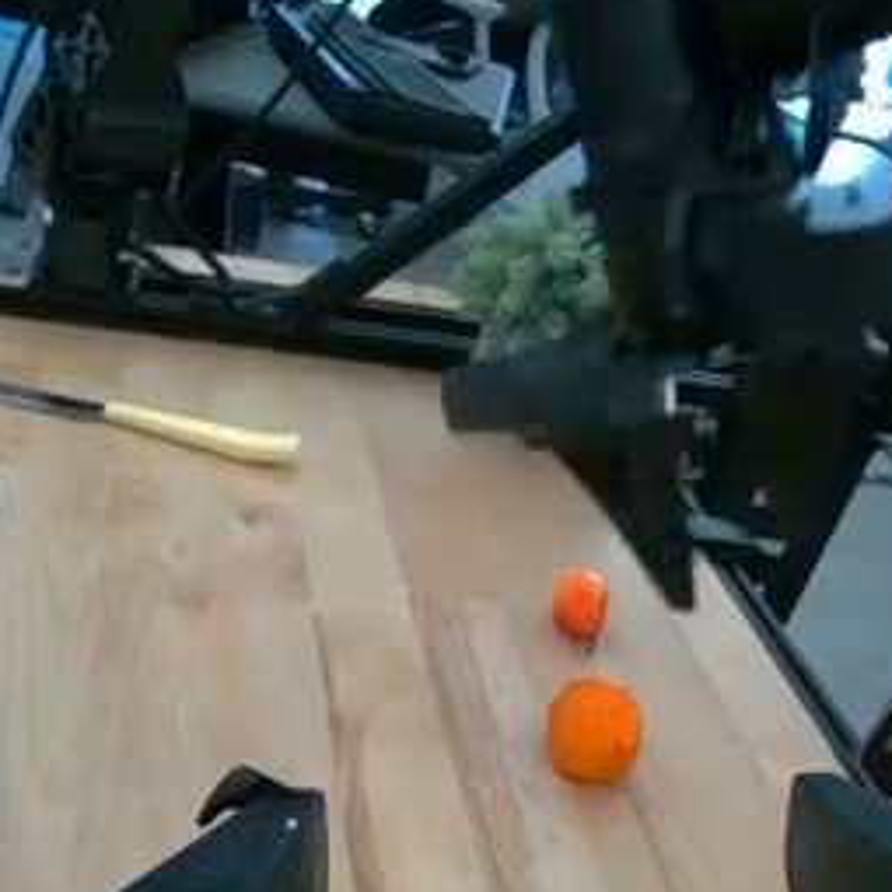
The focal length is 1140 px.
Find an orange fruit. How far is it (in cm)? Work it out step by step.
Position in the image: (592, 708)
Edge pixels: (596, 680), (596, 781)
Apparent size = 781 - 680 = 101 px
Physical size ~ 4.1 cm
Depth = focal length * physical size / apparent size = 1140 * 4.1 / 101 = 46.3 cm
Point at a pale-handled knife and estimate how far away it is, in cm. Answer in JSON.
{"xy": [250, 446], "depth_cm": 61.4}
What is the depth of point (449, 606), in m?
0.55
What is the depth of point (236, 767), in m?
0.42
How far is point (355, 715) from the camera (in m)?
0.46
